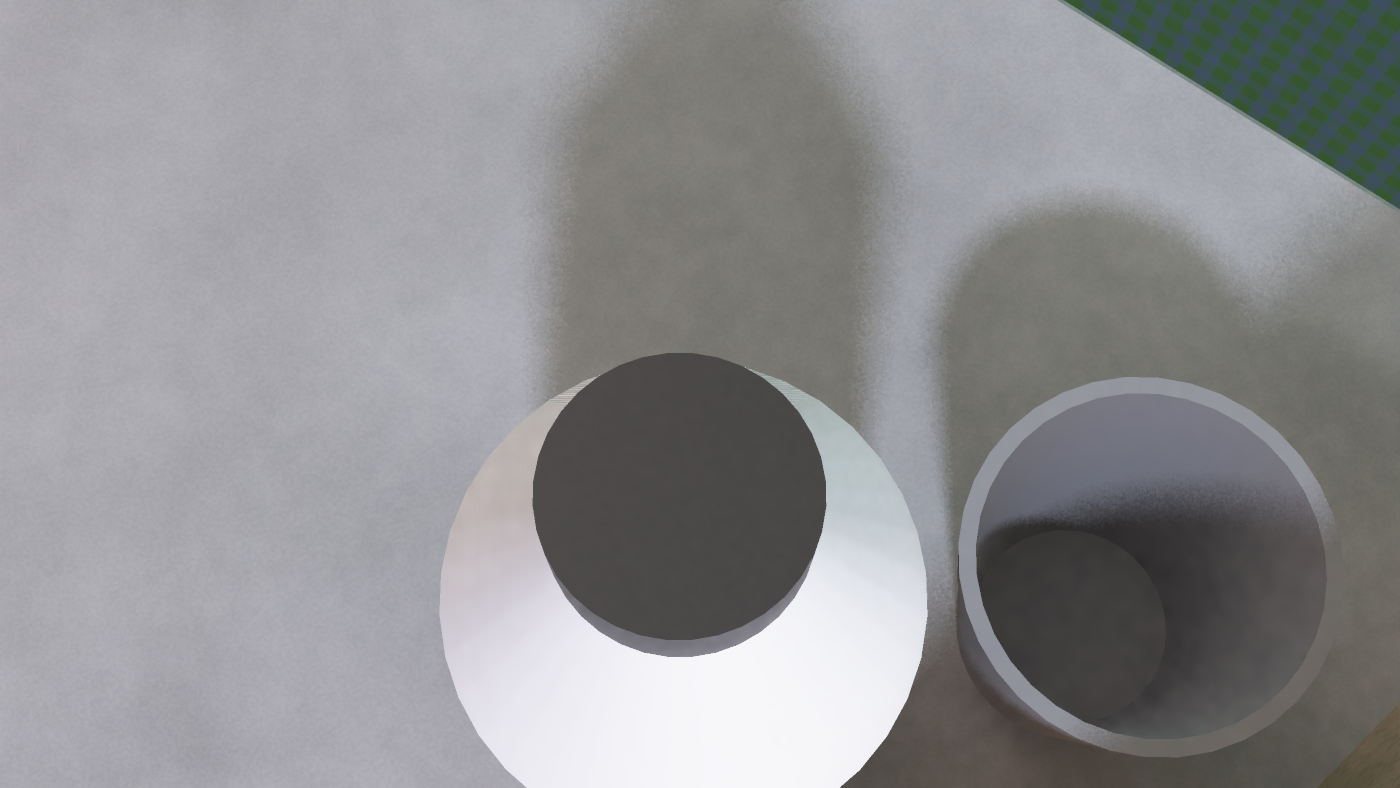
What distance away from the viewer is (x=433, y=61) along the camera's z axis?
1.408 ft

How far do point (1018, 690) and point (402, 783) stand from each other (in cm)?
13.8

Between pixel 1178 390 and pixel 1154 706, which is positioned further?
pixel 1154 706

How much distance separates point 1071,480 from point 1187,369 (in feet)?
0.192

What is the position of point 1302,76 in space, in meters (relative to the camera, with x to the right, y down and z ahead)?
(0.223, -0.118, 0.695)

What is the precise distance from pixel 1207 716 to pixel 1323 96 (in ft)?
1.401

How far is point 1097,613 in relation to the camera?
392 mm

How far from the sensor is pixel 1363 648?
39.4 centimetres

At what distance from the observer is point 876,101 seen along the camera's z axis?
1.400 feet

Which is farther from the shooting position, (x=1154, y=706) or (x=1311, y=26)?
(x=1311, y=26)

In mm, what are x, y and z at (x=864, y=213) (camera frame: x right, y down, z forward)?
(37, -40, 420)

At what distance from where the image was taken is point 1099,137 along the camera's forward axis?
42.5cm

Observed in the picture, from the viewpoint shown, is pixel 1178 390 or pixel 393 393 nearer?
pixel 1178 390

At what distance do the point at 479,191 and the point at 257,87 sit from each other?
5.7cm

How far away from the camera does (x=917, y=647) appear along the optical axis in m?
0.248

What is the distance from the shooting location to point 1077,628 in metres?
0.391

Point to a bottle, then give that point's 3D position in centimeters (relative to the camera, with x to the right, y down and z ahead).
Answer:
(683, 568), at (-0.2, 1.8, 18.9)

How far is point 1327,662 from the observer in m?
0.393
